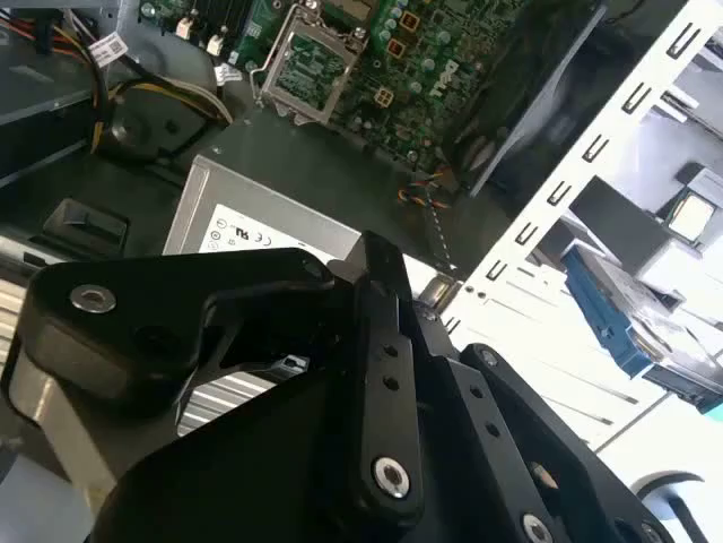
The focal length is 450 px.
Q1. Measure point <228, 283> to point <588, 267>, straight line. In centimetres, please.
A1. 32.0 cm

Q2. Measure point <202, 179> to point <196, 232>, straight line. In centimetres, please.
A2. 2.9 cm

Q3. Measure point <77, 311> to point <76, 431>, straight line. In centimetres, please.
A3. 1.7 cm

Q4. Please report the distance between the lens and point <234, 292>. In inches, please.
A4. 3.5 in

